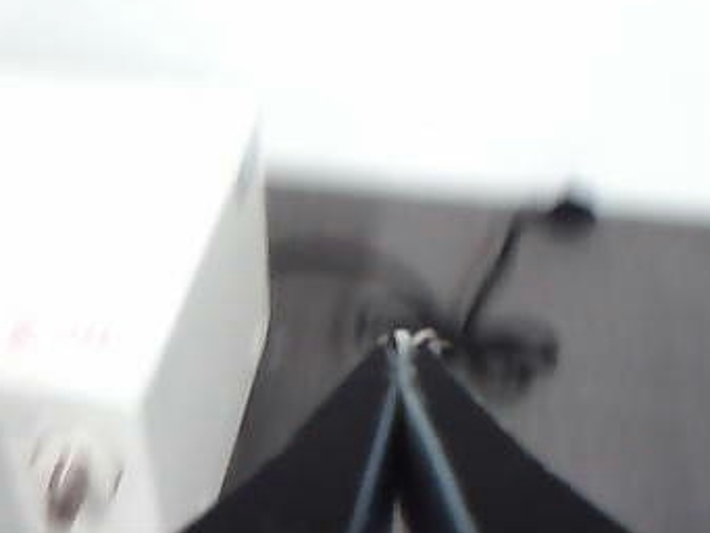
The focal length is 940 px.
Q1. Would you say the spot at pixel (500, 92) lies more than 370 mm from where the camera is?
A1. yes

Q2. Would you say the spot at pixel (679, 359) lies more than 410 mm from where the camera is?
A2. yes

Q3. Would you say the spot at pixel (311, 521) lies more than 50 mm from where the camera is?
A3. yes

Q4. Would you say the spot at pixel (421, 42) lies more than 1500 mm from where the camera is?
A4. no

